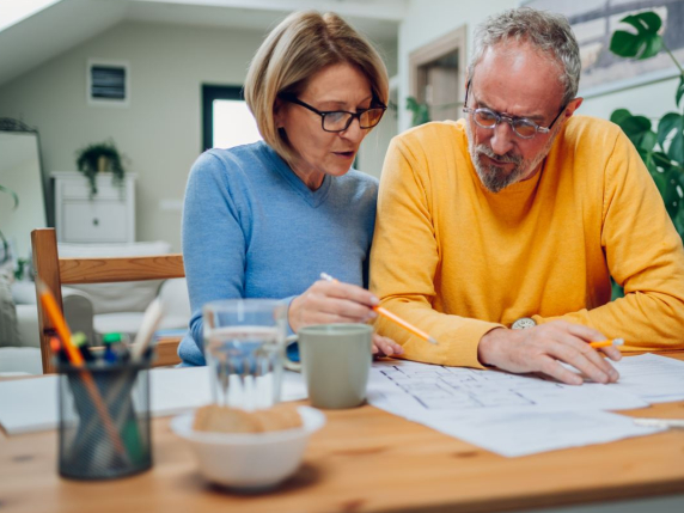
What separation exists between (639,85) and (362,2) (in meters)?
3.12

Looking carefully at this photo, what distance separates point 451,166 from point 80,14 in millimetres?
5095

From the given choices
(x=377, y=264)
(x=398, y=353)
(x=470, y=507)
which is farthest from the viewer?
(x=377, y=264)

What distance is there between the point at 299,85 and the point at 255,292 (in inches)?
14.7

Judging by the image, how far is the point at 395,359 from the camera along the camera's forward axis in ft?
3.66

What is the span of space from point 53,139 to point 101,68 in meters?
0.77

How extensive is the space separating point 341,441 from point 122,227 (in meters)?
5.92

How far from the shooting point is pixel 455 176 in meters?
1.38

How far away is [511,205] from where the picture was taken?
54.2 inches

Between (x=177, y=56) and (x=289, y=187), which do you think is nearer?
(x=289, y=187)

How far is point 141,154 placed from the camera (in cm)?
665

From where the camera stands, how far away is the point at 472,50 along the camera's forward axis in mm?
1314

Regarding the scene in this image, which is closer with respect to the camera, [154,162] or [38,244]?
[38,244]

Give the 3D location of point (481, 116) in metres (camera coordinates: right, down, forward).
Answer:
(0.25, -0.25, 1.27)

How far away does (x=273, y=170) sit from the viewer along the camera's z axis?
52.6 inches

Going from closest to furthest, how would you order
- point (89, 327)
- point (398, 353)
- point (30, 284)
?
point (398, 353)
point (89, 327)
point (30, 284)

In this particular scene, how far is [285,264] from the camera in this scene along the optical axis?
1.28 meters

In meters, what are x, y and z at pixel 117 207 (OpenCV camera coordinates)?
(-1.93, -0.42, 6.24)

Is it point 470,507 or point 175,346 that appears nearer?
point 470,507

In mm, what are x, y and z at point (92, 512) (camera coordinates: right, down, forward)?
(-171, 175, 495)

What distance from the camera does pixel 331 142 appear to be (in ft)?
4.13

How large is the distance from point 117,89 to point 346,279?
5.87 m

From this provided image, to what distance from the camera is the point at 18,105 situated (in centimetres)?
639
